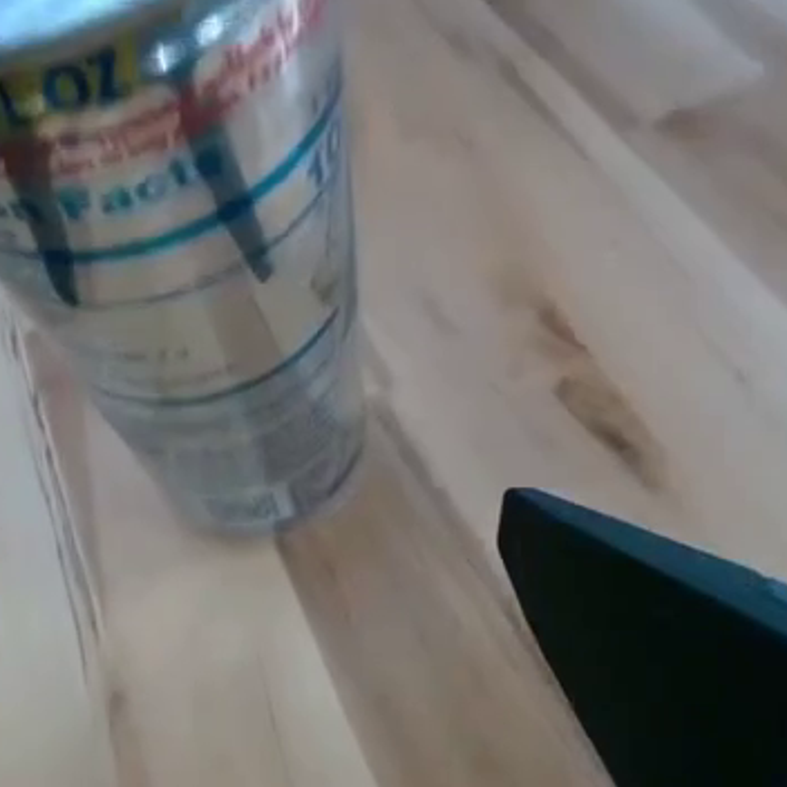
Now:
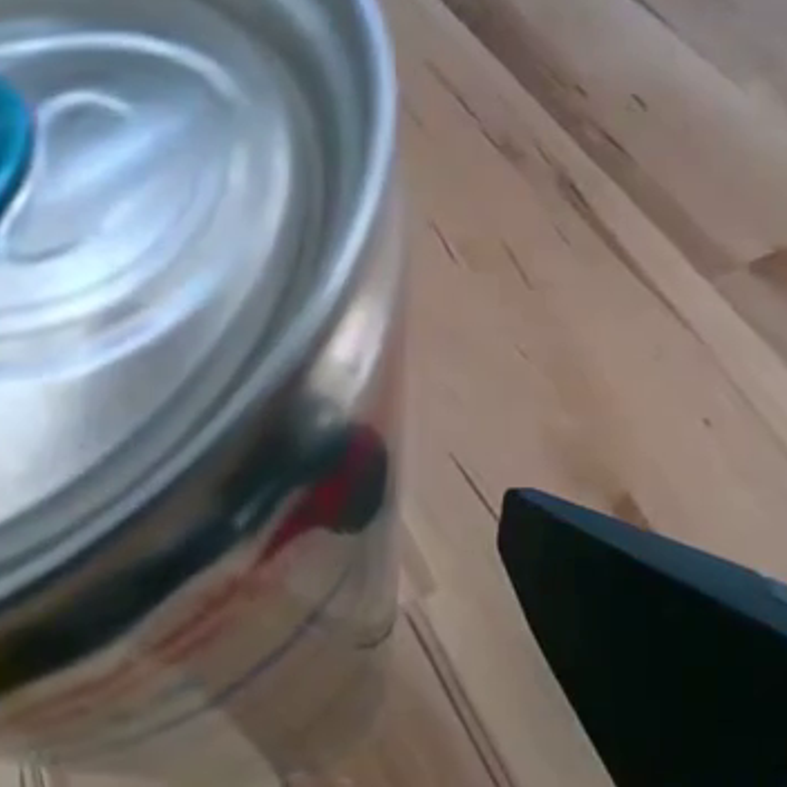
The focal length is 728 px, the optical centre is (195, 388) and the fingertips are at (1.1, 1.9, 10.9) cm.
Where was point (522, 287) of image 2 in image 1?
[465, 150]
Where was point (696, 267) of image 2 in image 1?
[610, 126]
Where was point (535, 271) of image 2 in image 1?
[472, 134]
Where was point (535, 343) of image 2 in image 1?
[476, 195]
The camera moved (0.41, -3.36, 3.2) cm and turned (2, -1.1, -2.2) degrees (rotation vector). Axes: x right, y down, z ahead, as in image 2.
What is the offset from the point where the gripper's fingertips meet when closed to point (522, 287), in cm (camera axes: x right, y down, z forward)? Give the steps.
In image 1: (465, 150)
Lens distortion: small
Without the rotation = (465, 150) rotated by (-2, 1.1, 2.2) degrees = (487, 187)
Parallax in y = 187 − 287 = -100 px
Pixels from centre = 187 − 388 = -201 px
Depth = (focal length × move down − pixels from centre × move ahead) / parallax = (728 × (-3.36) − (-201) × 3.2) / (-100) = (-2446.08 − (-643.2)) / (-100) = -1802.88 / (-100) = 18.0 cm
Right of the camera = (x − centre x) × depth / focal length = (522 − 195) × 18.0 / 728 = 8.1 cm
Down from the camera = (y − centre y) × depth / focal length = (287 − 388) × 18.0 / 728 = -2.5 cm
From the fingertips = (right, down, depth) − fingertips = (8.1, -2.5, 18.0) − (1.1, 1.9, 10.9) = (7.0, -4.4, 7.1) cm
Between the fingers? no
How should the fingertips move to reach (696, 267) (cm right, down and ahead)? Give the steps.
In image 1: (610, 126)
Lens distortion: small
Without the rotation = (610, 126) rotated by (-2, 1.1, 2.2) degrees = (633, 168)
Parallax in y = 168 − 267 = -99 px
Pixels from centre = 168 − 388 = -220 px
Depth = (focal length × move down − pixels from centre × move ahead) / parallax = (728 × (-3.36) − (-220) × 3.2) / (-99) = (-2446.08 − (-704)) / (-99) = -1742.08 / (-99) = 17.6 cm
Right of the camera = (x − centre x) × depth / focal length = (696 − 195) × 17.6 / 728 = 12.1 cm
Down from the camera = (y − centre y) × depth / focal length = (267 − 388) × 17.6 / 728 = -2.9 cm
From the fingertips = (right, down, depth) − fingertips = (12.1, -2.9, 17.6) − (1.1, 1.9, 10.9) = (11.0, -4.8, 6.7) cm
Between the fingers? no
